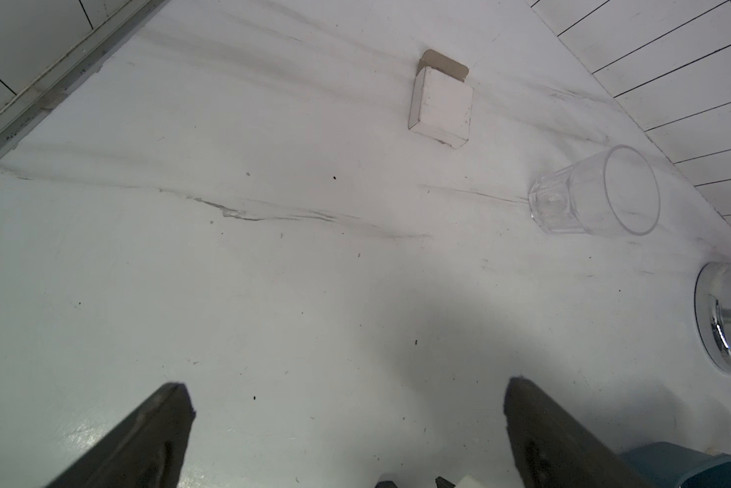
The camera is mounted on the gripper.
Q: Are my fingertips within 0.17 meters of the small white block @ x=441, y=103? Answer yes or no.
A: No
